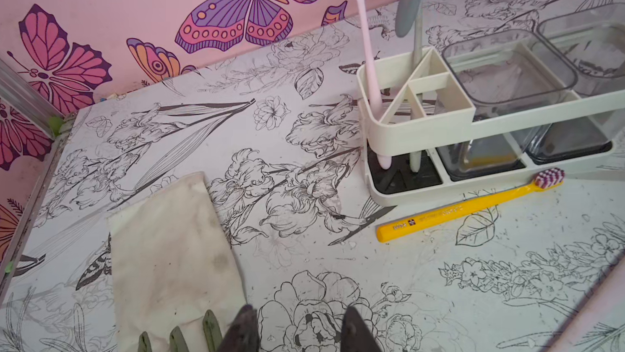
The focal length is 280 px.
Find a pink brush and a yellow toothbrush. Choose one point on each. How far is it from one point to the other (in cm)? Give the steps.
Pink brush: pixel (365, 37), depth ≈ 23.9 cm
Yellow toothbrush: pixel (463, 210), depth ≈ 27.2 cm
Difference across the image ≈ 17.6 cm
Depth difference = 27.2 − 23.9 = 3.3 cm
Total distance = √(difference across the image² + depth difference²) = √(17.6² + 3.3²) = 17.9 cm
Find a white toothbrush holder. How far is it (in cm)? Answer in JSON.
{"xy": [563, 107], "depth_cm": 20.7}
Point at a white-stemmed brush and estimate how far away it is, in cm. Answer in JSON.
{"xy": [418, 40], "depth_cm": 25.0}
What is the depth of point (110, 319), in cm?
29.0
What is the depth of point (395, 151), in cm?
22.5
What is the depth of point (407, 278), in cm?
25.4
